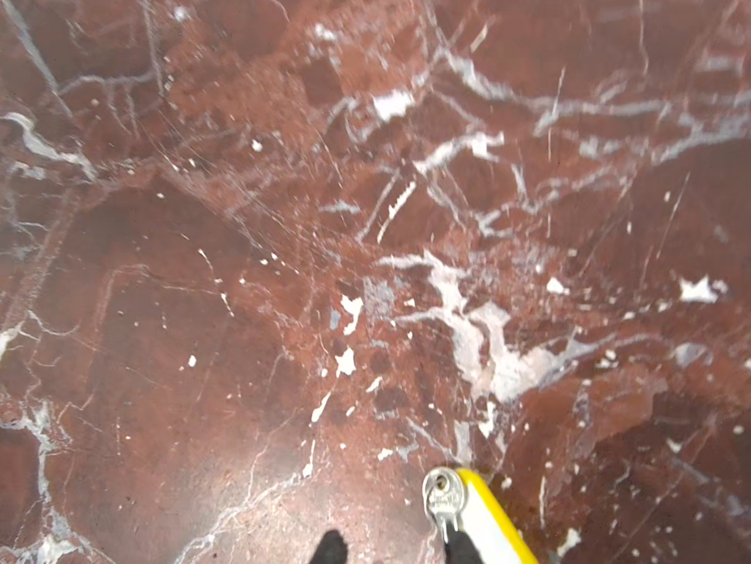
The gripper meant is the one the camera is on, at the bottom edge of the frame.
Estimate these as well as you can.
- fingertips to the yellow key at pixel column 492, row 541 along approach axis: 3.7cm
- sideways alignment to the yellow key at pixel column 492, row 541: Right: 3.8cm
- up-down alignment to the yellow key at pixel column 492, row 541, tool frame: Down: 4.9cm
